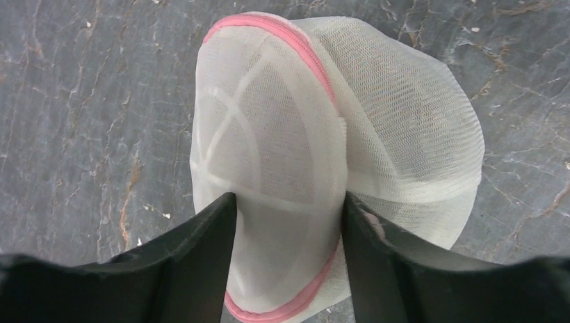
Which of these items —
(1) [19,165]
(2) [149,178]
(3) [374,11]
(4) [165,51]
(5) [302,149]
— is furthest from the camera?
(1) [19,165]

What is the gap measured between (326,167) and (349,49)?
0.189ft

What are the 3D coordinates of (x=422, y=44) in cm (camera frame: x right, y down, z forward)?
(8.2, -7.0, 17.6)

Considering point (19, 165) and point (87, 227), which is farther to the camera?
point (19, 165)

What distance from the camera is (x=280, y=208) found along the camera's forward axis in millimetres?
137

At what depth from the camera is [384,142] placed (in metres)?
0.13

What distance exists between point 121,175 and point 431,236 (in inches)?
10.40

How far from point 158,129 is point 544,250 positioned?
0.28 meters

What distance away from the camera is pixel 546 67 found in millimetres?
156

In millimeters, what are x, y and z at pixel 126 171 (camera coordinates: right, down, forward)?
(-146, 9, 279)

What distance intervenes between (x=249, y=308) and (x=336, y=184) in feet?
0.26

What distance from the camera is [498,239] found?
6.88 inches

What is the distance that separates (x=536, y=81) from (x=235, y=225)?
0.18 meters

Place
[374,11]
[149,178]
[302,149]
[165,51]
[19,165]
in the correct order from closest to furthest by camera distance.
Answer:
[302,149]
[374,11]
[165,51]
[149,178]
[19,165]

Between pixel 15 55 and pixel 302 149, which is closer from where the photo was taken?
pixel 302 149

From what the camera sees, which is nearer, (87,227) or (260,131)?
(260,131)

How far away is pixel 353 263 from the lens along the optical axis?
0.12 metres

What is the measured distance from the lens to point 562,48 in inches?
6.00

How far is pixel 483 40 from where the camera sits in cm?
16.4

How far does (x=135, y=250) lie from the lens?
82 millimetres

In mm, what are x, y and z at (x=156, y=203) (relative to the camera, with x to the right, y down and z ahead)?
(-115, 38, 271)

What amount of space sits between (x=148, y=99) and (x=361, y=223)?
8.80 inches

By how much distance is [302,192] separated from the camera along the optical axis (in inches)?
5.17
